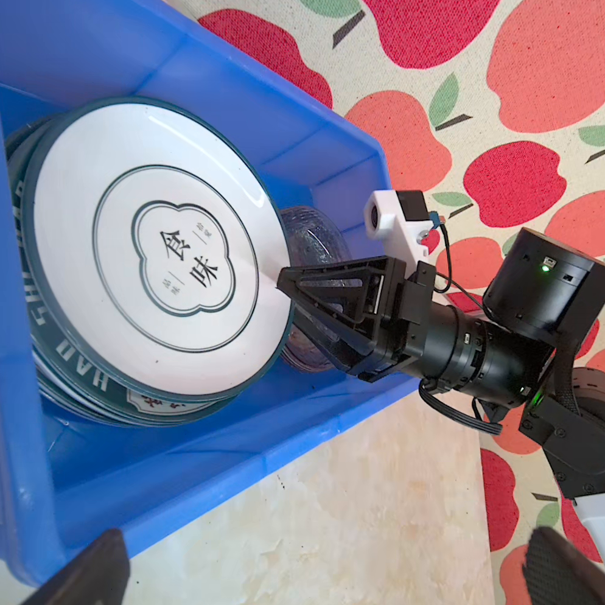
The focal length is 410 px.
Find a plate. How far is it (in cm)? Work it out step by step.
Position in the image: (157, 253)
Opposite edges: (146, 99), (165, 399)
Span in pixels = √((165 − 146)² + (399 − 99)²) = 301 px
Actual span ≈ 17.3 cm
Depth = focal length × actual span / span in pixels = 410 × 17.3 / 301 = 23.6 cm
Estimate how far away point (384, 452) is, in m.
0.511
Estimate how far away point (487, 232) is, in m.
0.721
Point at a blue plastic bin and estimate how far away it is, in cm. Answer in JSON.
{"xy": [39, 35], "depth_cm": 20.4}
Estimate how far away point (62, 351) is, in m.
0.196
